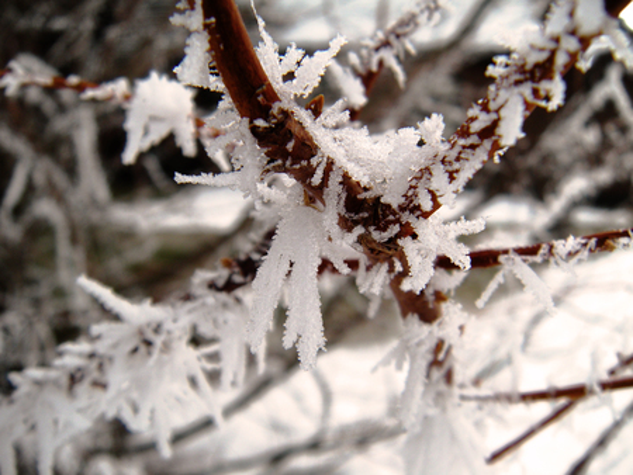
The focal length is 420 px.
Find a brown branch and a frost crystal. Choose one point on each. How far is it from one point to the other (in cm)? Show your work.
Brown branch: pixel (532, 432), depth ≈ 10.0 cm
Frost crystal: pixel (159, 117), depth ≈ 10.1 cm
Gap in the image plane ≈ 11.6 cm
Depth gap = 10.1 - 10.0 = 0.1 cm
Straight-line distance = √(gap in the image plane² + depth gap²) = √(11.6² + 0.1²) = 11.6 cm
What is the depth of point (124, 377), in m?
0.099
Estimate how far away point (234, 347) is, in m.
0.097
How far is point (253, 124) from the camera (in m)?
0.056
